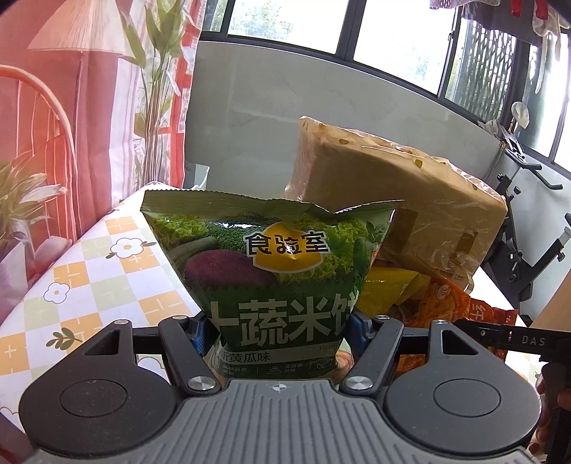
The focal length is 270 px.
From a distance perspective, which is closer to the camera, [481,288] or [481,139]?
[481,288]

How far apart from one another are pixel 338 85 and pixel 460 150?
98.1 centimetres

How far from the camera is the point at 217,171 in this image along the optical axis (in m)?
1.525

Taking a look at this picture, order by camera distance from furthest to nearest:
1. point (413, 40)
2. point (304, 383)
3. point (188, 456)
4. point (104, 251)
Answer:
point (413, 40), point (104, 251), point (304, 383), point (188, 456)

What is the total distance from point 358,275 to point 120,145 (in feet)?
1.843

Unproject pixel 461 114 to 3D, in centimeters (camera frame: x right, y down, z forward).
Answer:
(130.2, -91.8, 142.3)

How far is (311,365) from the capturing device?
11.8 centimetres

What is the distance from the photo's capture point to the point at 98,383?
0.051 meters

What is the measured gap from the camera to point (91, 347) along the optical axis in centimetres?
6.9

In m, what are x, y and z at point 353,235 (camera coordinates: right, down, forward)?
(0.032, -0.003, 0.115)

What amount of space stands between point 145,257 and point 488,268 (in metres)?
1.899

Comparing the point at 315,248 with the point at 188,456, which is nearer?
the point at 188,456

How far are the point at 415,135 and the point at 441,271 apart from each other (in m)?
1.468

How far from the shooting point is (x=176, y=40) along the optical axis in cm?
50.2

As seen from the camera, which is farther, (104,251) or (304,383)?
(104,251)

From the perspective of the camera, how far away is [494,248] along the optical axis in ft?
4.260

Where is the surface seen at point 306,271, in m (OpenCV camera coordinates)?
(0.010, 0.012, 0.108)

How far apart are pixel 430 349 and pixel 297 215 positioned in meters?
0.076

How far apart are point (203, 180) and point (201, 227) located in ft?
3.481

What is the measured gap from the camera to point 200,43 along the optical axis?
111.2 cm

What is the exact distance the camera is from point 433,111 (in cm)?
134.6

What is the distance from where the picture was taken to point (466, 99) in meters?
1.431

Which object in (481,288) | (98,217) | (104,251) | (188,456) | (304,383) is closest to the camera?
(188,456)
